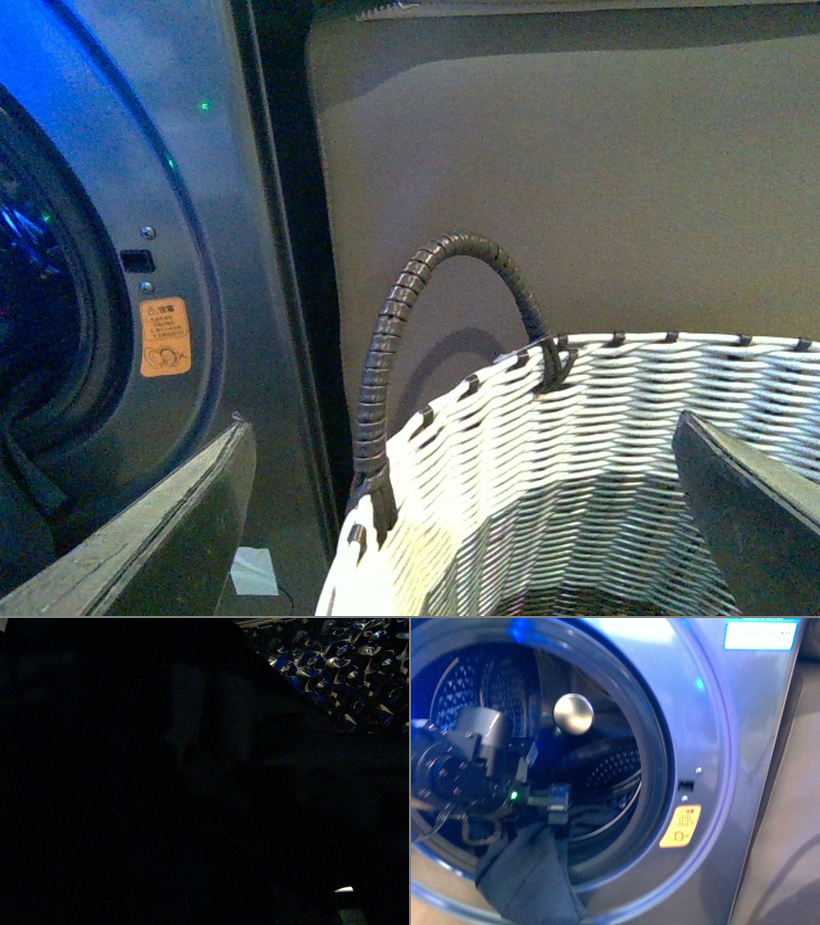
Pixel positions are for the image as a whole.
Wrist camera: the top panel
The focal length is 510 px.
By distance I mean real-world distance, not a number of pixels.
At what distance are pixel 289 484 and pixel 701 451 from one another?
36.8 cm

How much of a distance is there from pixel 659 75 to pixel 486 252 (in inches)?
5.44

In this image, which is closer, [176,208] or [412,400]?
[176,208]

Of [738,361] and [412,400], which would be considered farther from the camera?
[412,400]

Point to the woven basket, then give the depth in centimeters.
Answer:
(577, 500), 36.5 centimeters

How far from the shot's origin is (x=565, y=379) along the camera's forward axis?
30.1 cm

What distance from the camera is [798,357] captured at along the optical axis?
0.302m

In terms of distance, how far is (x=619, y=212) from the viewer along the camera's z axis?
1.000 ft

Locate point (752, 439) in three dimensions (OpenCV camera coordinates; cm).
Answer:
(22.3, 8.2, 33.1)

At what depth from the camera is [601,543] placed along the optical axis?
1.282ft

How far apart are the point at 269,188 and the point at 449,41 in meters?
0.128

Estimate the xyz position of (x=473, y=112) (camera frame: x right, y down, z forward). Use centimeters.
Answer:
(3.5, -11.2, 28.2)

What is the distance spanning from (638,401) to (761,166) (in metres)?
0.154

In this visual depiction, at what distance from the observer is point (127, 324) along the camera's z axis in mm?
345

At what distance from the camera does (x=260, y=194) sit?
0.966 ft

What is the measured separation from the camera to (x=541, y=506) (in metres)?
0.355

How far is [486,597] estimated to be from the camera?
35.4cm

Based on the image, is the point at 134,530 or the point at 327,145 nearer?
the point at 134,530
